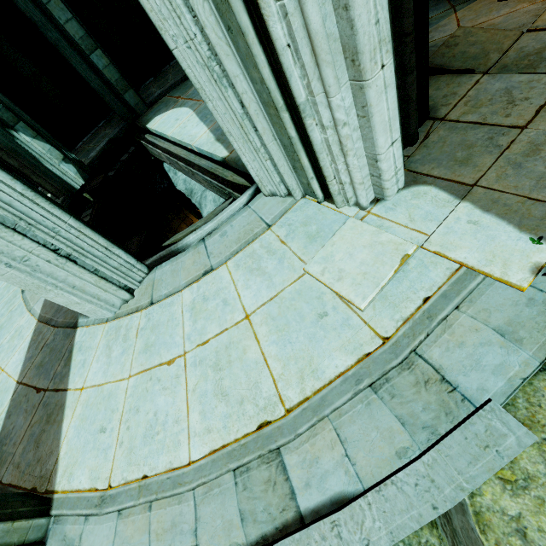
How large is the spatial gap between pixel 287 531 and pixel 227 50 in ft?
12.2

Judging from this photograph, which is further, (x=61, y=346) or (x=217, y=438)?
(x=61, y=346)

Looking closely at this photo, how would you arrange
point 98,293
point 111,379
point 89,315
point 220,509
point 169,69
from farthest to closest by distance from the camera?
point 169,69 → point 89,315 → point 98,293 → point 111,379 → point 220,509

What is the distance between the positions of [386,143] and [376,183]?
0.47 metres

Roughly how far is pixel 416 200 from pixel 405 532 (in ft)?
8.70

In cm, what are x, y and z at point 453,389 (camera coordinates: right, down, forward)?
(125, 81, 189)

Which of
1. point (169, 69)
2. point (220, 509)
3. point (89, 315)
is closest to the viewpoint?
point (220, 509)

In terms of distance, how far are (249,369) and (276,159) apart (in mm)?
2299

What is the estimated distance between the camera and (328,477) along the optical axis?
6.39 feet

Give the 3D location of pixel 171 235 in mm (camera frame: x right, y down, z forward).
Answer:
(-5503, -2066, 14859)

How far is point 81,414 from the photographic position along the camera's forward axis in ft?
11.0

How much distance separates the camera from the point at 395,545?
2072 mm

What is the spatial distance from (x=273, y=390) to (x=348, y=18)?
2.81 metres

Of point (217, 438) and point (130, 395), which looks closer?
point (217, 438)

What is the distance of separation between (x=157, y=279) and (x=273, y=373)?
2.48 meters

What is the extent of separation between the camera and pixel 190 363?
3.01 m

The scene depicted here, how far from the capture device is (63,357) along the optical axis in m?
4.13

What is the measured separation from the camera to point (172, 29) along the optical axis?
7.72ft

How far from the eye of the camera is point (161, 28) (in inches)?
93.7

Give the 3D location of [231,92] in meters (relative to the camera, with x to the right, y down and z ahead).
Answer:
(-0.41, -1.79, 2.71)

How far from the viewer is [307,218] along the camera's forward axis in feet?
11.0

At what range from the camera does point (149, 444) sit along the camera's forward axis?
2723 mm

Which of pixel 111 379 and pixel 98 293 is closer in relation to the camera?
pixel 111 379
